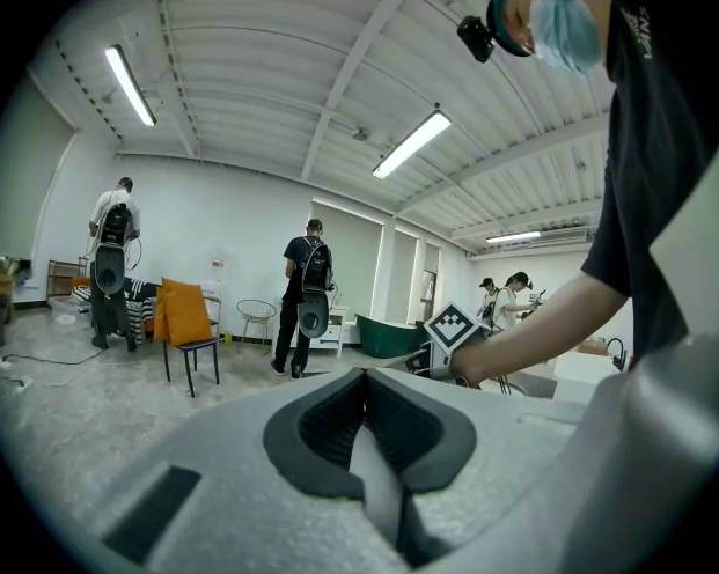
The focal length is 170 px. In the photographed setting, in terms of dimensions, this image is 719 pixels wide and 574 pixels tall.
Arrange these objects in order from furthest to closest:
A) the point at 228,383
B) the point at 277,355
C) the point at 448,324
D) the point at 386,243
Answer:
the point at 386,243, the point at 277,355, the point at 228,383, the point at 448,324

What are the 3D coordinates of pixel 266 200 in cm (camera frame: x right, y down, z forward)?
(-154.0, -142.4, 252.9)

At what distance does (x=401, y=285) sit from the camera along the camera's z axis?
12.800 feet

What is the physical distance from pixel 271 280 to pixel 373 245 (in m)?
2.082

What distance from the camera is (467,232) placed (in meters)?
3.674

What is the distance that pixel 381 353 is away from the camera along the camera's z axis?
2870mm

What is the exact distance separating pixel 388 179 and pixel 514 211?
2.496 metres

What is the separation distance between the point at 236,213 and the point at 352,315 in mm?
2703

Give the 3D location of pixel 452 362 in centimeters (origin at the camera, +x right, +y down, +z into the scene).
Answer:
(13.4, 11.1, 22.5)

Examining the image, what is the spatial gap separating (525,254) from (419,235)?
2.846 m

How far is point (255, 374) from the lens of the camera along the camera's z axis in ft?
5.399

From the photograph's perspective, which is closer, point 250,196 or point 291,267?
point 291,267

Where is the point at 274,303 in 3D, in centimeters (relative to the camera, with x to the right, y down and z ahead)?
(-127.9, 25.7, 249.8)

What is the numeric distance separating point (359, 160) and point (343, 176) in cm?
51.7

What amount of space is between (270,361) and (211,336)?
94.5 cm

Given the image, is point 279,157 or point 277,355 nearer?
point 277,355

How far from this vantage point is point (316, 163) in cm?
242.1

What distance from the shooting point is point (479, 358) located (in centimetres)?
20.8

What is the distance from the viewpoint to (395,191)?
9.684 ft

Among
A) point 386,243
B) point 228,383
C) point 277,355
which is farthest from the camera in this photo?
point 386,243

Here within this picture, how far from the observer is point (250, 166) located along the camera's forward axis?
219.7cm

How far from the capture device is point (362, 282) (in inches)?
137.27

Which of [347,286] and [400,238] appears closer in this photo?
[347,286]
